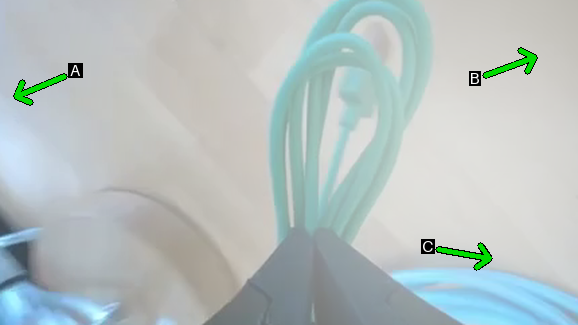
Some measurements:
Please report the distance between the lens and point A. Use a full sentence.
Relative to the camera, point A sits at a depth of 27.3 cm.
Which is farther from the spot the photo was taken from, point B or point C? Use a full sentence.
As for point B and point C, the farther away is point C.
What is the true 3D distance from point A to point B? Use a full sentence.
Point A and point B are 28.8 cm apart.
